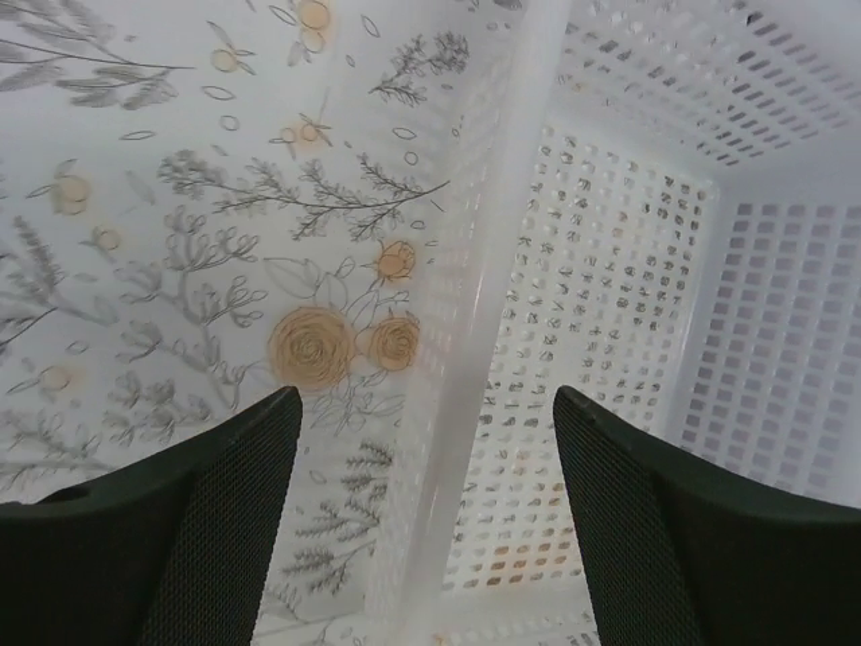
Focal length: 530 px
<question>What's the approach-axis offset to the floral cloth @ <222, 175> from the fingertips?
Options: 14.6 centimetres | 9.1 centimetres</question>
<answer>9.1 centimetres</answer>
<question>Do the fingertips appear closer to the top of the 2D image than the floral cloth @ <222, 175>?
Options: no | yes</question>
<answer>no</answer>
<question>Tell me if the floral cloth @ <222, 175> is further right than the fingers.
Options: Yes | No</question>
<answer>No</answer>
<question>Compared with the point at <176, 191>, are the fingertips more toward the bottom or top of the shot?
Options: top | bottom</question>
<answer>bottom</answer>
